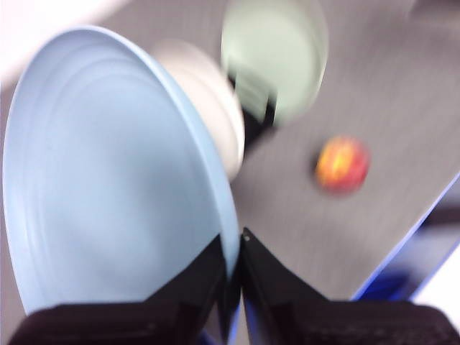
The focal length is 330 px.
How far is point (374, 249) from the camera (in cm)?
46.2
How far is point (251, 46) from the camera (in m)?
0.54
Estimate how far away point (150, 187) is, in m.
0.17
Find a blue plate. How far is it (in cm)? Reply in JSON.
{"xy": [108, 180], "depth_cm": 18.9}
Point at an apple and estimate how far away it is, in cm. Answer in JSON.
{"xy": [343, 163], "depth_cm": 45.9}
